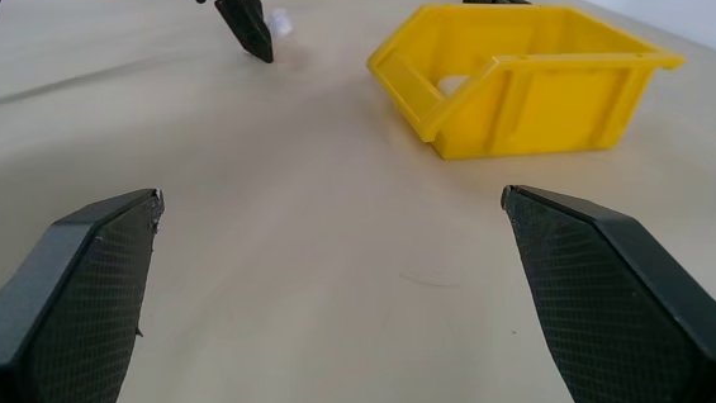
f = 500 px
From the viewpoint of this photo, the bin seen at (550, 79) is 326 millimeters away.
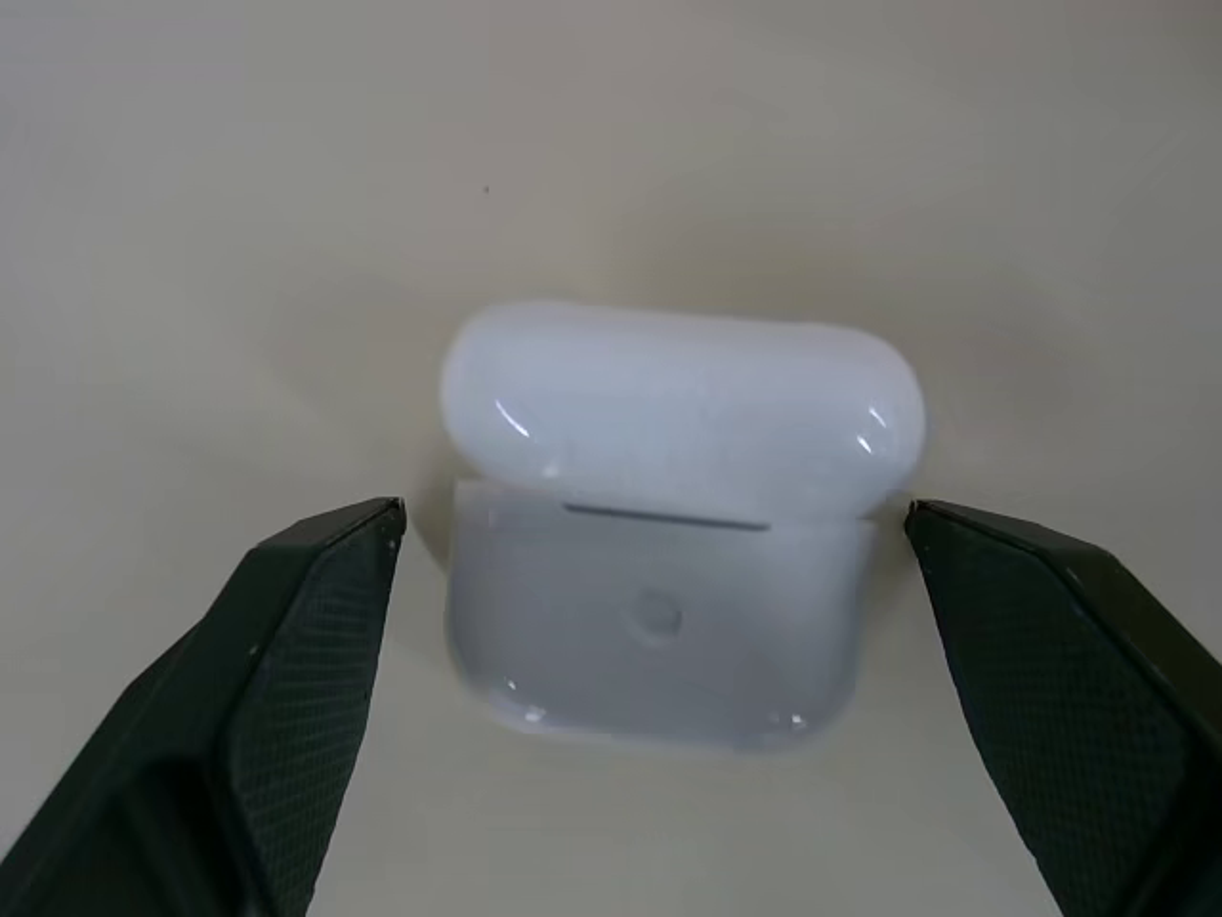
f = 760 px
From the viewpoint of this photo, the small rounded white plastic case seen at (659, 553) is 84 millimeters away.
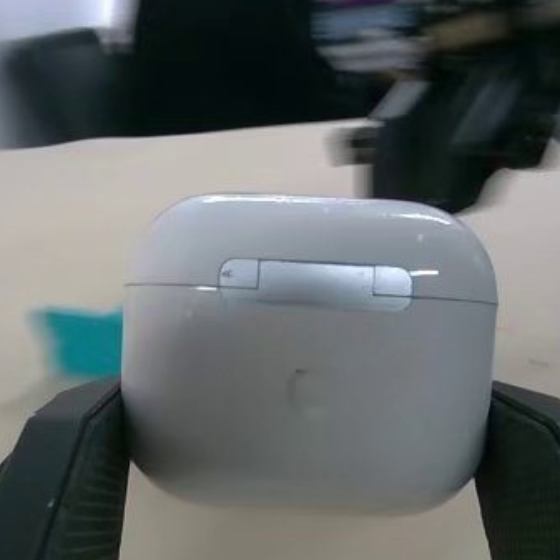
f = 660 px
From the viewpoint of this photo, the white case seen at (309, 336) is 86 millimeters away.
